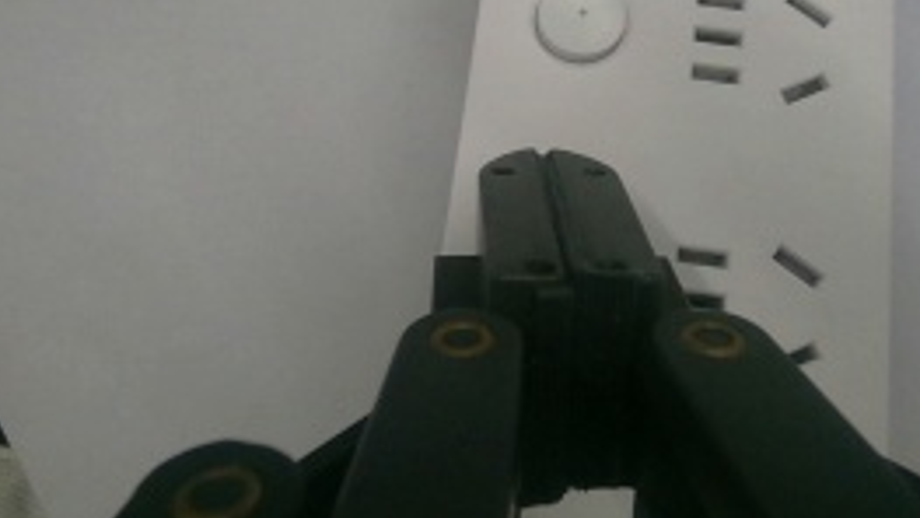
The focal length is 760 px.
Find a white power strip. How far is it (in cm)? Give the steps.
Position in the image: (687, 54)
Opposite edges: (472, 91), (891, 96)
Span in pixels = √((891 − 472)² + (96 − 91)²) = 419 px
True span ≈ 6.7 cm
Depth = focal length × true span ÷ span in pixels = 760 × 6.7 ÷ 419 = 12.2 cm
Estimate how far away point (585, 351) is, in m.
0.074
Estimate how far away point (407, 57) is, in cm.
15.7
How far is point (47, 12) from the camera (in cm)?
15.9
